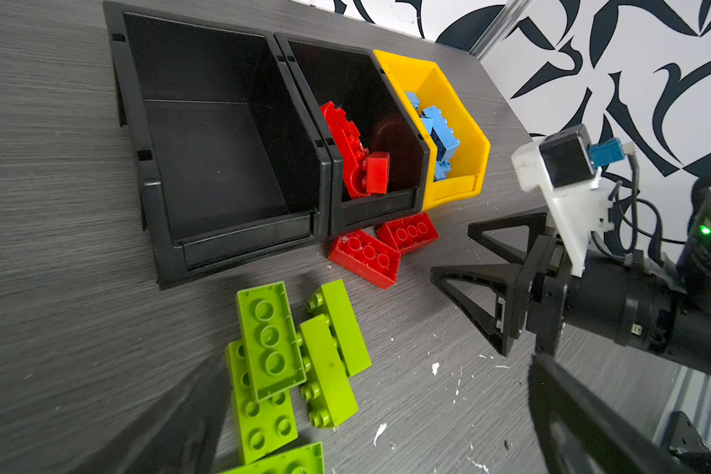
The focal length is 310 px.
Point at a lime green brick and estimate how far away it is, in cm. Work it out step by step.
Pixel: (295, 355)
Edge pixels: (244, 346), (299, 336)
Apparent span = sqrt((299 - 244)^2 + (346 - 336)^2) = 56 px
Actual span: about 3.5 cm
Depth = focal length * actual span / apparent span = 310 * 3.5 / 56 = 19.4 cm
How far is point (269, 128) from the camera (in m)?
0.29
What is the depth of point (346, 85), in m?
0.38
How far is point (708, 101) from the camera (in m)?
0.53
